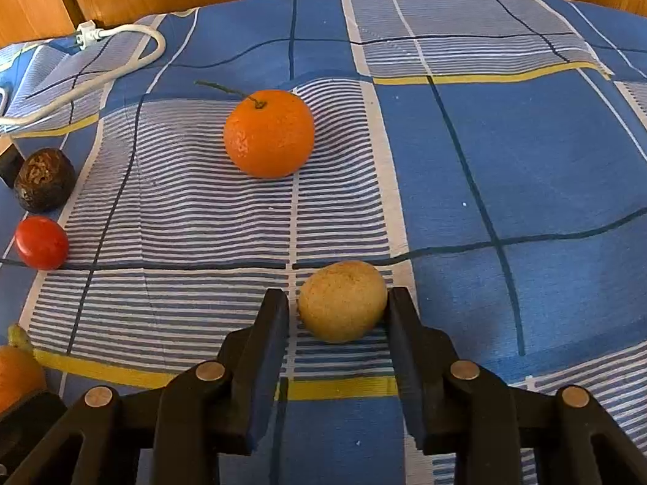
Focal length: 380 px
**Question:** In the robot's view, is the round tan potato narrower than 1 cm?
A) No
B) Yes
**Answer:** A)

**Question:** In the image, does the orange at column 269, row 133 appear up or down from the round tan potato?
A) up
B) down
**Answer:** A)

